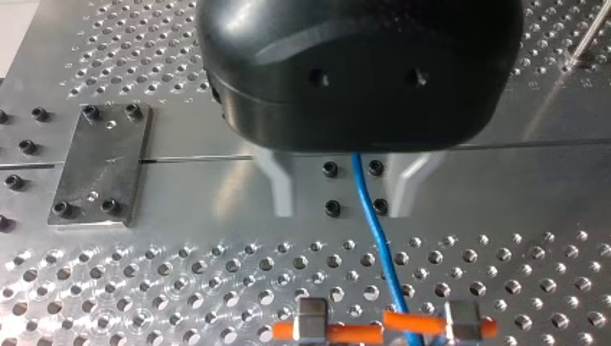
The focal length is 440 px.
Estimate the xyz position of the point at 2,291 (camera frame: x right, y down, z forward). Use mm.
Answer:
(-181, 62, 256)

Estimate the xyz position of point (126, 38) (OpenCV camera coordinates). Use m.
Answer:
(-0.156, -0.125, 0.371)

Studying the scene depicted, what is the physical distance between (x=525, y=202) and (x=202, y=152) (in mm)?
216

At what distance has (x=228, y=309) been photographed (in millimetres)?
247

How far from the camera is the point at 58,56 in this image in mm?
362

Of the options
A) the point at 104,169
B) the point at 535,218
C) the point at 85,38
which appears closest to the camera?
the point at 535,218

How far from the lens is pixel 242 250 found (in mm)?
266

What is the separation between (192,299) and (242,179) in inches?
3.30

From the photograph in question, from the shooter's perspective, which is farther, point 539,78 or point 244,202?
point 539,78

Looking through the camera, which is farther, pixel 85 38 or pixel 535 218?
pixel 85 38

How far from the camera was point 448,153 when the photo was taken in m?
0.299

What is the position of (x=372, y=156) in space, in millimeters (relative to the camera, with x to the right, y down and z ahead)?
(42, -21, 298)

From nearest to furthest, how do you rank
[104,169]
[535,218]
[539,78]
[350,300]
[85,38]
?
1. [350,300]
2. [535,218]
3. [104,169]
4. [539,78]
5. [85,38]

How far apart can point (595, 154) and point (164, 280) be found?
0.952 ft

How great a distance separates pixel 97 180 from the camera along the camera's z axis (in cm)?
29.0

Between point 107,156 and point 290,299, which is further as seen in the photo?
point 107,156

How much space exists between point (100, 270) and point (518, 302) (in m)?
0.242

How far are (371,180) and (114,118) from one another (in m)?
0.189

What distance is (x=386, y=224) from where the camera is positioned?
272 mm

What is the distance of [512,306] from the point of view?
0.799ft

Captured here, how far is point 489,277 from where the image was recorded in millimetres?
253

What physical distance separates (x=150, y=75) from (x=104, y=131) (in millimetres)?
64

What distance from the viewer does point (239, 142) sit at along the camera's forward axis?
310mm
